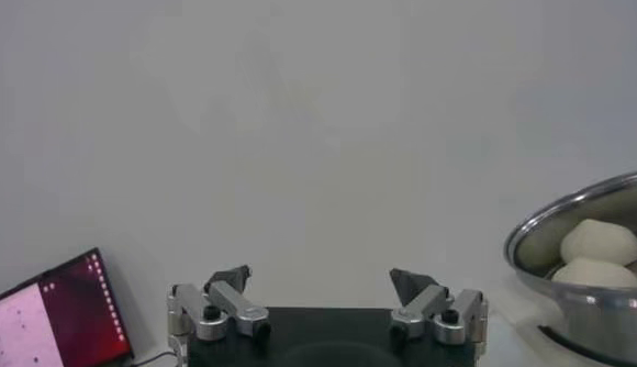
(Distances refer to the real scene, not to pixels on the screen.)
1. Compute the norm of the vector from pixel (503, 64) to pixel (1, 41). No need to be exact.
about 43 inches
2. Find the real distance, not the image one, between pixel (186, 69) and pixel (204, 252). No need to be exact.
about 15 inches
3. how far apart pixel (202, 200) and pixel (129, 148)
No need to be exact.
about 8 inches
